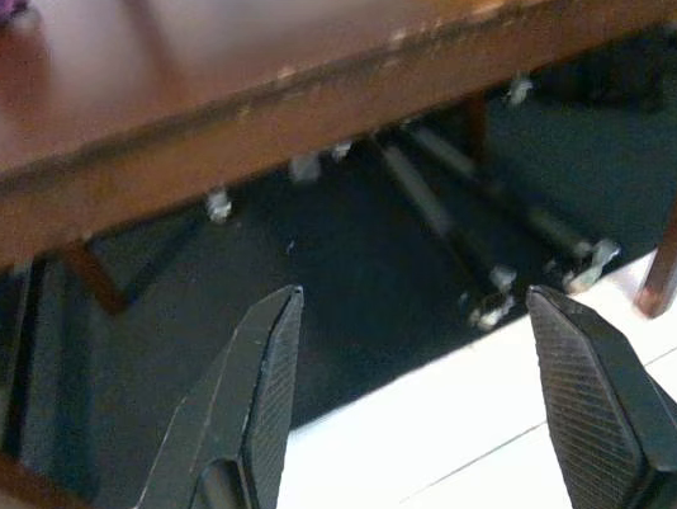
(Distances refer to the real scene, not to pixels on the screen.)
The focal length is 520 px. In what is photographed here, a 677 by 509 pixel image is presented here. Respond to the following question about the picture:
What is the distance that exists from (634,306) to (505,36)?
741mm

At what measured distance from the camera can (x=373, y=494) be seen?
783 millimetres

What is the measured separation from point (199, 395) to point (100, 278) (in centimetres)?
110.1

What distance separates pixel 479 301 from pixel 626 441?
0.83 m

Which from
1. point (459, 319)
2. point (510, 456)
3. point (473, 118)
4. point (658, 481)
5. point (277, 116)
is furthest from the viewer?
point (473, 118)

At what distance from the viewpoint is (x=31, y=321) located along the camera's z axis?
1.00 m

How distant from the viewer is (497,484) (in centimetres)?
75.9

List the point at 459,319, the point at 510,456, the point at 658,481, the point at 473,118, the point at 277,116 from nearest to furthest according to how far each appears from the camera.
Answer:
the point at 658,481 < the point at 277,116 < the point at 510,456 < the point at 459,319 < the point at 473,118

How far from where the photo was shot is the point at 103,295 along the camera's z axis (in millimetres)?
1088

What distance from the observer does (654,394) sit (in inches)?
2.88

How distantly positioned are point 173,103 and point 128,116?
0.092 feet

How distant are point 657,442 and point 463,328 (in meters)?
0.91

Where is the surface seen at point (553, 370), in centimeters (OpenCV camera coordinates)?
(4.1, 2.2, 9.7)

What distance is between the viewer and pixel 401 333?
96.6cm

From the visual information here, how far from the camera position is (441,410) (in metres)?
0.86

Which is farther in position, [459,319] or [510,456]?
[459,319]

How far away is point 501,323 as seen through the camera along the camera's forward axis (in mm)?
952

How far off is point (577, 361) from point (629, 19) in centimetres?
44.1

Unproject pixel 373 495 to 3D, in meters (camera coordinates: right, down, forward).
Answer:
(0.053, 0.360, 0.781)

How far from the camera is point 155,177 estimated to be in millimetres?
342

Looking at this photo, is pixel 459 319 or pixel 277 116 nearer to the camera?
pixel 277 116

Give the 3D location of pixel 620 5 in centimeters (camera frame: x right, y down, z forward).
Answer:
(22.7, -20.0, 39.6)

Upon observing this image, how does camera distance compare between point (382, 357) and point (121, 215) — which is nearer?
point (121, 215)
